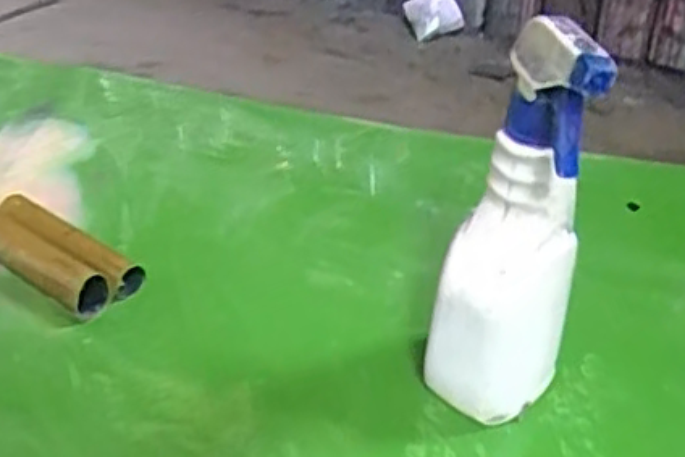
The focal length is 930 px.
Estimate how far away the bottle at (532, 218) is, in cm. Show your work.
Edges: (565, 16), (480, 423)
Actual size ≈ 21.6 cm
Size in pixels = √((565 − 480)² + (423 − 16)²) = 416 px
Distance = focal length × actual size / size in pixels = 930 × 21.6 / 416 = 48.3 cm
